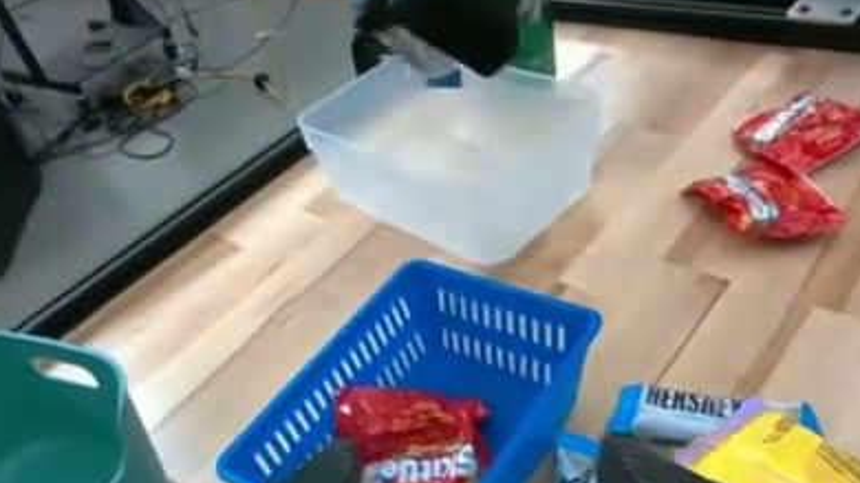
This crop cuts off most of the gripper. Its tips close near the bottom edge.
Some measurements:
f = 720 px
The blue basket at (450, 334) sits 280 millimeters from the gripper's fingertips.
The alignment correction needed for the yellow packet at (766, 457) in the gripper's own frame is 130 millimeters to the right and 86 millimeters down.
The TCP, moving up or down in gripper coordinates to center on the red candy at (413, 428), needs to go 102 millimeters down.
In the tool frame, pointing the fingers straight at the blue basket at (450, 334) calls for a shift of 7 millimeters to the right and 72 millimeters down.
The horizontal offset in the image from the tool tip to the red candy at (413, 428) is 12 millimeters to the left.
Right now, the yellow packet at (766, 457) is 222 millimeters from the gripper tips.
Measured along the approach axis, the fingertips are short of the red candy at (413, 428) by 216 millimeters.
